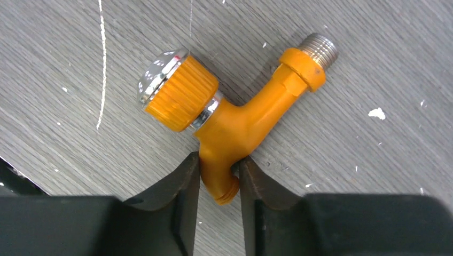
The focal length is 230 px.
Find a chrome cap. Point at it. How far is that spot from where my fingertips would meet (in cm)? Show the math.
Where the fingertips would meet: at (219, 158), depth ≈ 14.9 cm
Chrome cap: at (167, 62), depth ≈ 10.9 cm
Ahead = object depth − fingertip depth = 10.9 − 14.9 = -4.0 cm
Right of the fingertips ≈ -2.4 cm
Down from the fingertips ≈ -5.0 cm
Total distance = √(ahead² + right² + down²) = √((-4.0)² + (-2.4)² + (-5.0)²) = 6.8 cm
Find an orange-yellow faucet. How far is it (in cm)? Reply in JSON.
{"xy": [181, 98], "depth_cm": 11.0}
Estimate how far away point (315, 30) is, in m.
0.135
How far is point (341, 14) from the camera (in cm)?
13.3
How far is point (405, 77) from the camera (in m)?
0.139
